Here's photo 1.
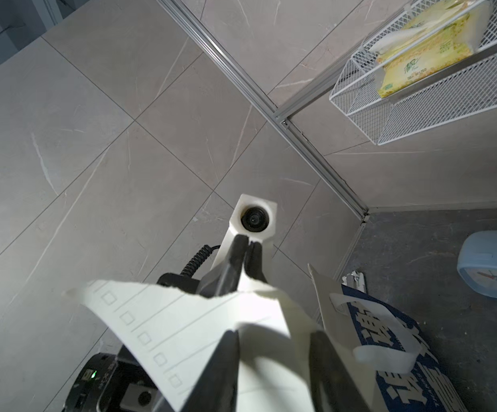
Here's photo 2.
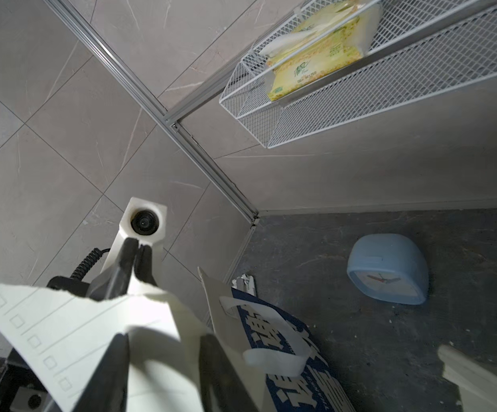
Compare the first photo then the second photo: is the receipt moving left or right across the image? Left.
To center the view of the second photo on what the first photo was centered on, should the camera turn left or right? Left.
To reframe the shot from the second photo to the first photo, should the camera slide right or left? Left.
